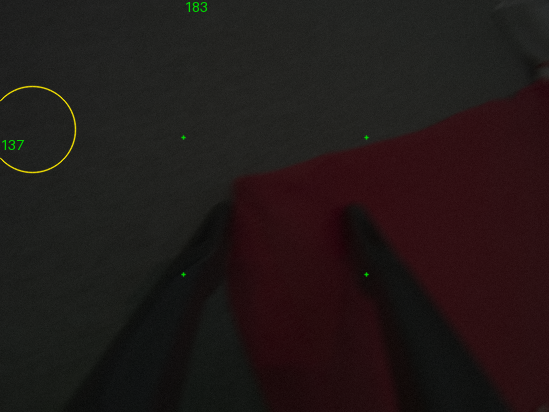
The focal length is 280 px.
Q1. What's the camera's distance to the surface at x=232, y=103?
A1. 0.112 m

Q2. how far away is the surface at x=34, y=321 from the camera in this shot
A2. 0.074 m

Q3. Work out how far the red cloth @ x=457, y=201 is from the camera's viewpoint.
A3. 0.133 m

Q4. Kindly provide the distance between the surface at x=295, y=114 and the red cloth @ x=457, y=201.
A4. 0.090 m

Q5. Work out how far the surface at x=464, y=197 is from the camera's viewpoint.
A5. 0.135 m

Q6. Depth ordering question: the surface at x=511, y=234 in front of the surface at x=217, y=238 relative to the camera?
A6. No

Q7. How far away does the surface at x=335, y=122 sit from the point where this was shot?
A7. 0.125 m

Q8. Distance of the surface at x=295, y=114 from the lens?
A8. 0.119 m

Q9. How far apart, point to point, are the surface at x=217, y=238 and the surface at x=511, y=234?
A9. 0.149 m

